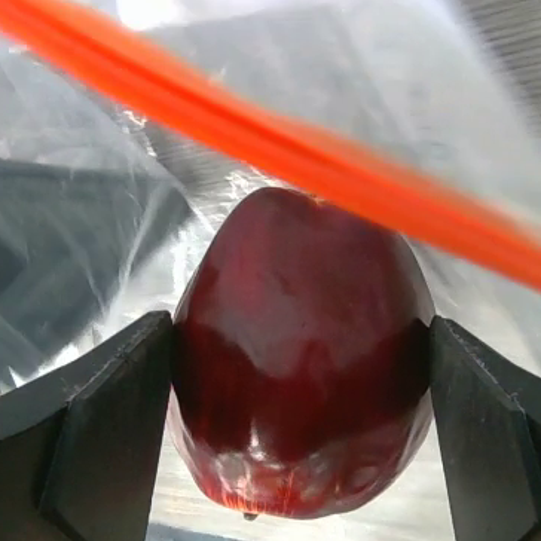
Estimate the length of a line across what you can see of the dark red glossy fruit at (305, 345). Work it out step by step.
Physical size ≈ 7.4 cm
Endpoints: (293, 517), (316, 199)
Size in the image = √((316 − 293)² + (517 − 199)²) = 319 px
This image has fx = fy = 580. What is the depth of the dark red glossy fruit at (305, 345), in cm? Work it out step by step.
Depth = focal length × physical size ÷ size in the image = 580 × 7.4 ÷ 319 = 13.5 cm
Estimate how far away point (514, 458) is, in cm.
8.3
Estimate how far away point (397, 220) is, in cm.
19.5
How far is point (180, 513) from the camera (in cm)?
34.5
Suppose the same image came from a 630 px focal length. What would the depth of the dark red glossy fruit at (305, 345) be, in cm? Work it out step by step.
Depth = focal length × physical size ÷ size in the image = 630 × 7.4 ÷ 319 = 14.6 cm
